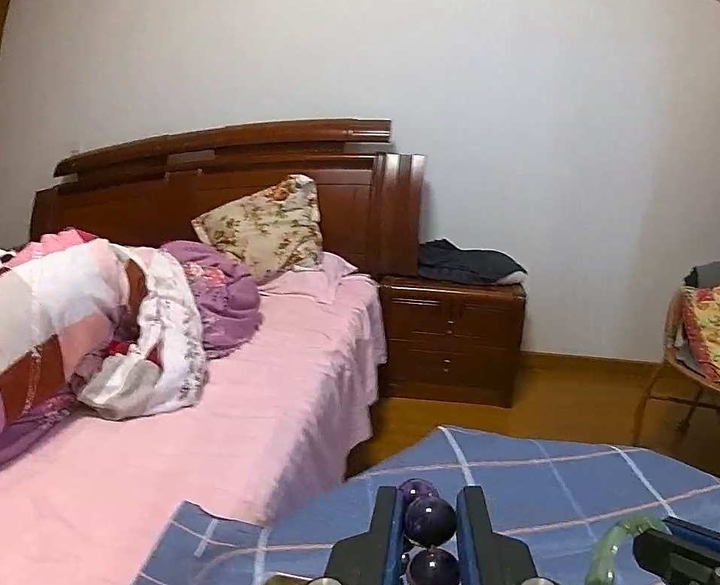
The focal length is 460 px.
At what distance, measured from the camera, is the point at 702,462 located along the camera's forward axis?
125.5 cm

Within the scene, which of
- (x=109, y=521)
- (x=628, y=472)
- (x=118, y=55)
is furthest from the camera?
(x=118, y=55)

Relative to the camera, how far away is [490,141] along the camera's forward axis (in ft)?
6.123

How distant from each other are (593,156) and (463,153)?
1.891 feet

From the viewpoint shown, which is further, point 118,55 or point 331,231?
point 118,55

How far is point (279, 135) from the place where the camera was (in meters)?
1.838

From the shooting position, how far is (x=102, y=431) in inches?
28.73

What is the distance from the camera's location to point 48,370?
2.277ft

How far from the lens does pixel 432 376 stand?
1.712 m

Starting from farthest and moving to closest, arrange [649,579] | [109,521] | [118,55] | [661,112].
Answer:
[118,55], [661,112], [109,521], [649,579]

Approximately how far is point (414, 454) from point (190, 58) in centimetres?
220.5

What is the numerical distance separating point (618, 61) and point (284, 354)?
1880 mm

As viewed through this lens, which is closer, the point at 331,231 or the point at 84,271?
the point at 84,271

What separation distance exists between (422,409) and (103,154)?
194.2 centimetres

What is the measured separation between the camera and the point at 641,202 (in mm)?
1807

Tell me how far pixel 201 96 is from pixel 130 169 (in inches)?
18.29

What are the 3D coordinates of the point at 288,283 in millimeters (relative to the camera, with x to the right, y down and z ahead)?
(-242, -36, 1558)

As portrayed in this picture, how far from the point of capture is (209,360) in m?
1.043

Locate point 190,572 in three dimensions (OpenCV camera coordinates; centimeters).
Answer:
(-19.8, 29.2, 41.6)

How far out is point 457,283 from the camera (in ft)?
5.630

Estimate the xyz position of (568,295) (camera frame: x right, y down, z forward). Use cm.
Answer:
(94.3, -1.2, 197.2)

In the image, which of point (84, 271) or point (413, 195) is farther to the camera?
point (413, 195)

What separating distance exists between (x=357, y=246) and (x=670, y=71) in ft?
5.482
